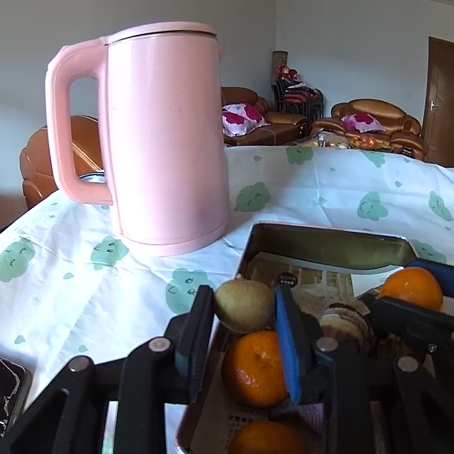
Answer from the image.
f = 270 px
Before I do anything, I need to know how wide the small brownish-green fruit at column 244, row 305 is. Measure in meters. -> roughly 0.024 metres
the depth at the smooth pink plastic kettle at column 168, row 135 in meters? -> About 0.225 metres.
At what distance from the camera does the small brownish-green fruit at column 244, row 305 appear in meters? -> It's 0.106 metres away.
